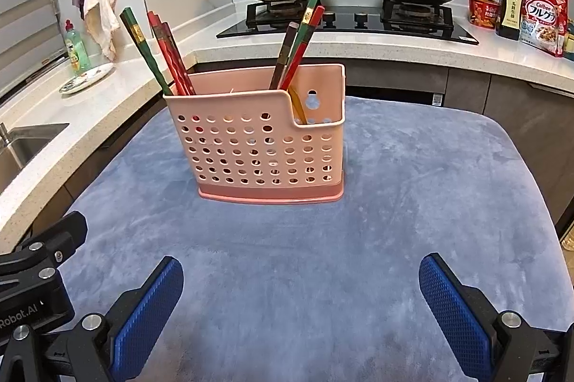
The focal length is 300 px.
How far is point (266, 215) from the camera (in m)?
0.333
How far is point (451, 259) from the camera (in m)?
0.266
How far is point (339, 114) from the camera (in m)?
0.303
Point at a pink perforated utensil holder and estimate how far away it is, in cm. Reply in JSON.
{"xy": [248, 151], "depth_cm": 30.0}
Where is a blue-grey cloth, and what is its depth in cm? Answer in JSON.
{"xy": [301, 352], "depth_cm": 21.6}
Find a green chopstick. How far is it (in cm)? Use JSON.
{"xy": [127, 16], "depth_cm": 20.5}
